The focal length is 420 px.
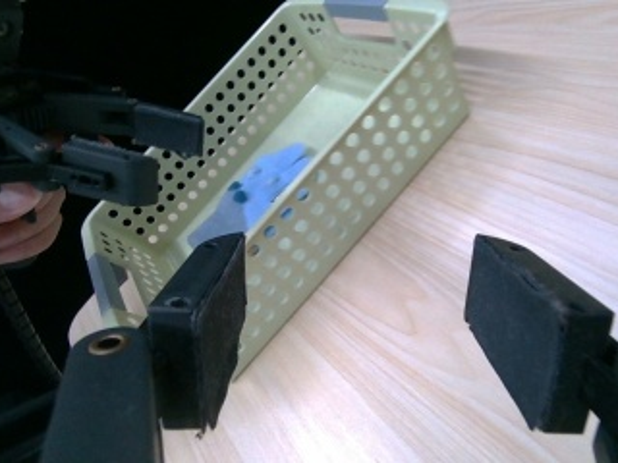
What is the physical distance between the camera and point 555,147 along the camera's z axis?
0.841 feet

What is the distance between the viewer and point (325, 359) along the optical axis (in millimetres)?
269

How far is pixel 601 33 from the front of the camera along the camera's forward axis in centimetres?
28.1

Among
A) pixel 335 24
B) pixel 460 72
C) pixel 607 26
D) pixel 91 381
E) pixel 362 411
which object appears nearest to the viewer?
pixel 91 381

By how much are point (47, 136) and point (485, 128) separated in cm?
28.1

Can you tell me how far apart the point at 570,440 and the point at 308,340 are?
6.16 inches

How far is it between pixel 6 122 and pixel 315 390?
217 mm

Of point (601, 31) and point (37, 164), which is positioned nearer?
point (37, 164)

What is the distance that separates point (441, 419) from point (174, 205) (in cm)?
31.5

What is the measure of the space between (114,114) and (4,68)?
2.25 inches

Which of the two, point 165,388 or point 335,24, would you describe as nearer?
point 165,388

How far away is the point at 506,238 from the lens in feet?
0.799

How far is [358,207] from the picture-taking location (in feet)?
0.937

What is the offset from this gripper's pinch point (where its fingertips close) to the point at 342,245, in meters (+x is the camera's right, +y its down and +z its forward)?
(0.013, 0.004, 0.183)

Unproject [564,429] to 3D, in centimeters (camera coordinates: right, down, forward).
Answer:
(4.4, 3.4, 7.1)

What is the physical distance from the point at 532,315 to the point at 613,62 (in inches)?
10.80

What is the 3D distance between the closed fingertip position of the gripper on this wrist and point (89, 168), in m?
0.130

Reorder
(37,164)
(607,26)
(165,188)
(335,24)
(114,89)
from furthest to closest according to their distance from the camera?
(165,188) > (335,24) > (607,26) > (114,89) > (37,164)

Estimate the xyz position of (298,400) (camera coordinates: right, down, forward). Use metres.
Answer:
(-0.007, 0.107, 0.265)

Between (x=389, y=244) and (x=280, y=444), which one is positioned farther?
(x=389, y=244)

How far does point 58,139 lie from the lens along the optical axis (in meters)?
0.243

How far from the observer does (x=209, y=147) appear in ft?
1.370

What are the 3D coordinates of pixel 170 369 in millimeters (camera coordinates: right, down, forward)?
(-23, 23, 69)

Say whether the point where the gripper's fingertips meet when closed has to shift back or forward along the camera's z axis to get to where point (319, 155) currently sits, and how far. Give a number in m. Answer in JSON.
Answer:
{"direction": "forward", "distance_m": 0.132}

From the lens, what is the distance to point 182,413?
2.80 inches

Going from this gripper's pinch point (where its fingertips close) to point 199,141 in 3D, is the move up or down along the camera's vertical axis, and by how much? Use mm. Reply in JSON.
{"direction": "up", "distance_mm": 59}

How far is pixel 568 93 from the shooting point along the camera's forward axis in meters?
0.271
